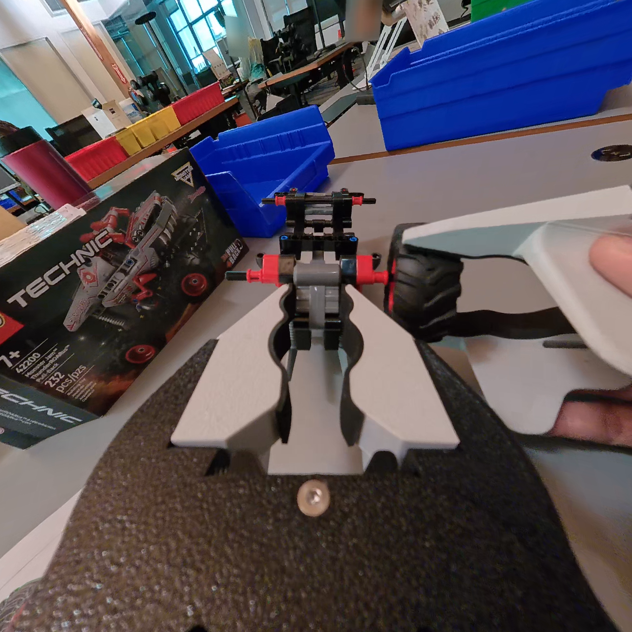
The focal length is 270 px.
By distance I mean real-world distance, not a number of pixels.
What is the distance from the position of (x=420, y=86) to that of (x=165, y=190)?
369 mm

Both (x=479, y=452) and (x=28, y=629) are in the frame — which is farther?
(x=479, y=452)

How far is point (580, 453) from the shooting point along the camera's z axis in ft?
0.436

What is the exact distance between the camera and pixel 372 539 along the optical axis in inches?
1.76

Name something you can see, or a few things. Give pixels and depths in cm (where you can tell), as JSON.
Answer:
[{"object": "grey table", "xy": [479, 177], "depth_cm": 32.0}, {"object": "black wheel", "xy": [424, 294], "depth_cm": 10.4}, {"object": "blue bin", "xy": [266, 164], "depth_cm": 52.5}, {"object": "lego chassis", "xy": [316, 260]}, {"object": "lego box", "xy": [102, 290], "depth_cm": 24.4}]

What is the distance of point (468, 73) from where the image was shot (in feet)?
1.119

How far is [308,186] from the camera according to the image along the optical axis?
0.419 meters

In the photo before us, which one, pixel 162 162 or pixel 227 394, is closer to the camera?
pixel 227 394

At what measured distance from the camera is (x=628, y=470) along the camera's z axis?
124 millimetres

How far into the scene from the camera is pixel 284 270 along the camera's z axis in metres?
0.133

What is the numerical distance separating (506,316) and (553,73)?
382 millimetres

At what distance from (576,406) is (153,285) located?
338 millimetres

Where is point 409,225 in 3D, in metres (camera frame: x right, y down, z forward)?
(0.042, -0.040, 0.118)

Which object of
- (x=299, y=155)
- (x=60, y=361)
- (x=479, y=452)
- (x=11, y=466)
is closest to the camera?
(x=479, y=452)

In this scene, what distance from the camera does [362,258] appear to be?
0.433 feet

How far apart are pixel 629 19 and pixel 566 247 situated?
1.319 feet

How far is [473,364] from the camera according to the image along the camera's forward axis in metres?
0.134

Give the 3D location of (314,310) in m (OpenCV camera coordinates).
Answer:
(-0.001, -0.003, 0.132)
